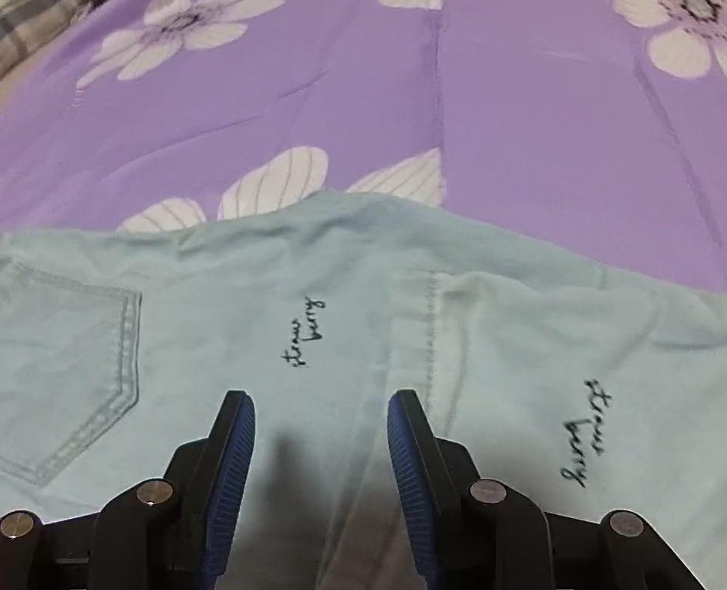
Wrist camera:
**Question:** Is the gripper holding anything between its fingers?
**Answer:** No, its fingers are open with nothing gripped between them.

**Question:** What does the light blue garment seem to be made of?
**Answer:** Light denim or cotton fabric

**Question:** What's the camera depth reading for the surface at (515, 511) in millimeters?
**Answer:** 74

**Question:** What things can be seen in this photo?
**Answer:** A pale blue garment with a pocket and dark lettering, a purple flowered cloth under it, a bit of checked fabric in the corner, and a black gripper.

